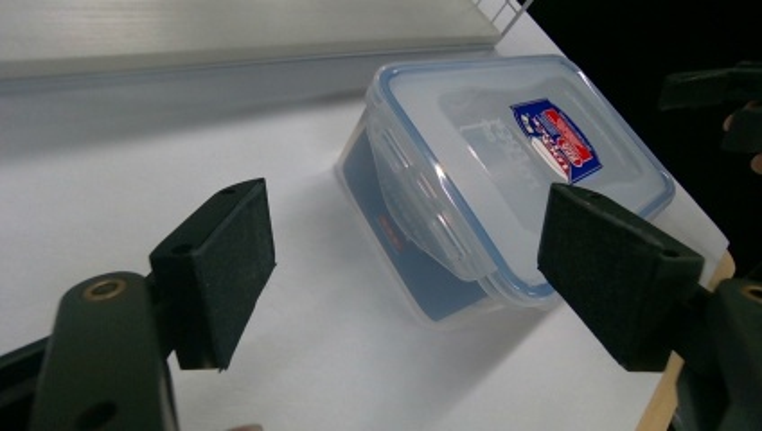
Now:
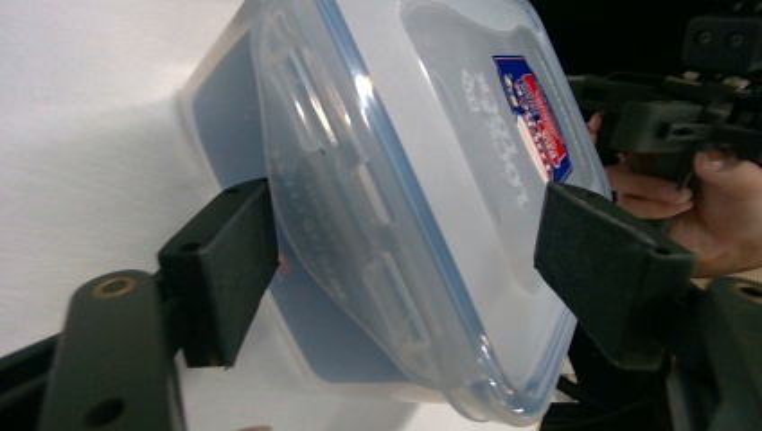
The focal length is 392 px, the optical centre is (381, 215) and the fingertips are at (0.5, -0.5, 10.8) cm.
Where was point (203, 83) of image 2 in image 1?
[346, 157]
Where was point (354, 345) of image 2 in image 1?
[445, 280]
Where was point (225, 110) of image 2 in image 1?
[359, 167]
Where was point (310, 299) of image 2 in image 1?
[414, 257]
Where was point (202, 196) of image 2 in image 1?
[351, 215]
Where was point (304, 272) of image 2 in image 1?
[410, 241]
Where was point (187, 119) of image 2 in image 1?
[340, 177]
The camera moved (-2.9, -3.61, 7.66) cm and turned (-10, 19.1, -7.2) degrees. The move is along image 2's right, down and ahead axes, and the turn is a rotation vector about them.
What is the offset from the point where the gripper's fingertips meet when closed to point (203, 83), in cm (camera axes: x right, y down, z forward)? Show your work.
Same point in image 1: (346, 157)
Lens distortion: small
Corrected for the turn = (346, 157) rotated by (10, -19.1, 7.2) degrees = (214, 62)
Shift in y = 62 - 83 = -21 px
Pixels from centre = 62 - 215 = -153 px
Depth = (focal length × move down - pixels from centre × move ahead) / shift = (392 × (-3.61) - (-153) × 7.66) / (-21) = (-1415.12 - (-1171.98)) / (-21) = -243.14 / (-21) = 11.6 cm
Right of the camera = (x - centre x) × depth / focal length = (203 - 381) × 11.6 / 392 = -5.3 cm
Down from the camera = (y - centre y) × depth / focal length = (83 - 215) × 11.6 / 392 = -3.9 cm
Offset = (right, down, depth) - fingertips = (-5.3, -3.9, 11.6) - (0.5, -0.5, 10.8) = (-5.8, -3.4, 0.8) cm
Would closing now pinch that exact spot? no
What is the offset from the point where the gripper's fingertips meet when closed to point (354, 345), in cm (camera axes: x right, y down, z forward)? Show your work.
Same point in image 1: (445, 280)
Lens distortion: small
Corrected for the turn = (445, 280) rotated by (10, -19.1, 7.2) degrees = (309, 210)
Shift in y = 210 - 345 = -135 px
Pixels from centre = 210 - 215 = -5 px
Depth = (focal length × move down - pixels from centre × move ahead) / shift = (392 × (-3.61) - (-5) × 7.66) / (-135) = (-1415.12 - (-38.3)) / (-135) = -1376.82 / (-135) = 10.2 cm
Right of the camera = (x - centre x) × depth / focal length = (354 - 381) × 10.2 / 392 = -0.7 cm
Down from the camera = (y - centre y) × depth / focal length = (345 - 215) × 10.2 / 392 = 3.4 cm
Offset = (right, down, depth) - fingertips = (-0.7, 3.4, 10.2) - (0.5, -0.5, 10.8) = (-1.2, 3.9, -0.6) cm
Would closing now pinch that exact spot? no
